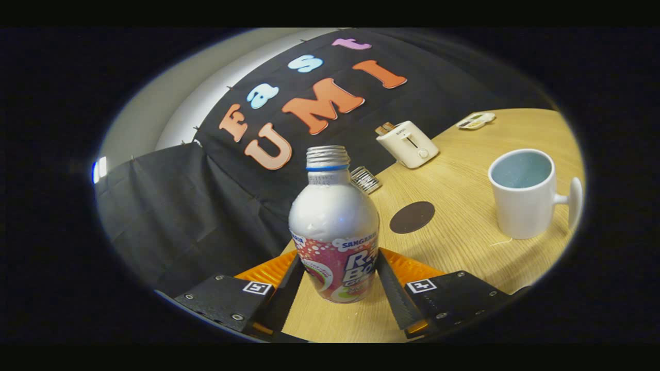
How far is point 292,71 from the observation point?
724 mm

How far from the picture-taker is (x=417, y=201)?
0.360 metres

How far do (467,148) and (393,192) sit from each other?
278mm

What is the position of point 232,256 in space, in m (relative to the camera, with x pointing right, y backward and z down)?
(-0.682, -0.909, 0.493)

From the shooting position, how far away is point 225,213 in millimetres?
1036

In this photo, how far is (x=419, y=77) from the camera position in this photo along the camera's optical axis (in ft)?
1.932

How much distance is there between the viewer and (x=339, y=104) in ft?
2.612

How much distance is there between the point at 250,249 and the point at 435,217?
1.174 meters

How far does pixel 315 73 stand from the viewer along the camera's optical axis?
2.351 feet

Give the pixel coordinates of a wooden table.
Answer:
(464, 242)

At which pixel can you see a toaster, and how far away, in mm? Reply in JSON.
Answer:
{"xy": [408, 144], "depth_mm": 482}

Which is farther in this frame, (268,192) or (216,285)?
(268,192)

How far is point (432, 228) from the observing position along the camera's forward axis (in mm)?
254

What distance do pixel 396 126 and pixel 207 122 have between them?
1.389m

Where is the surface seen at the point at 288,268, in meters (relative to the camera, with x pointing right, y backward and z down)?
(-0.033, -0.108, 0.064)

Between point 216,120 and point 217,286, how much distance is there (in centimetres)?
141.1

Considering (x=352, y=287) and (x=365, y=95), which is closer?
(x=352, y=287)

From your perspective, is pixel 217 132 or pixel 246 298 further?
pixel 217 132

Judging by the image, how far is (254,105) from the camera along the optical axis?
2.870 ft
